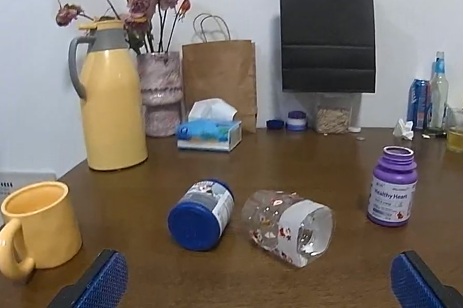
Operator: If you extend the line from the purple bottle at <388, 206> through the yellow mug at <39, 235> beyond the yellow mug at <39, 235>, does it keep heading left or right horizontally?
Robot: left
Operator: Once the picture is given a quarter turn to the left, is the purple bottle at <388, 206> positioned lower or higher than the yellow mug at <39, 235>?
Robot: higher
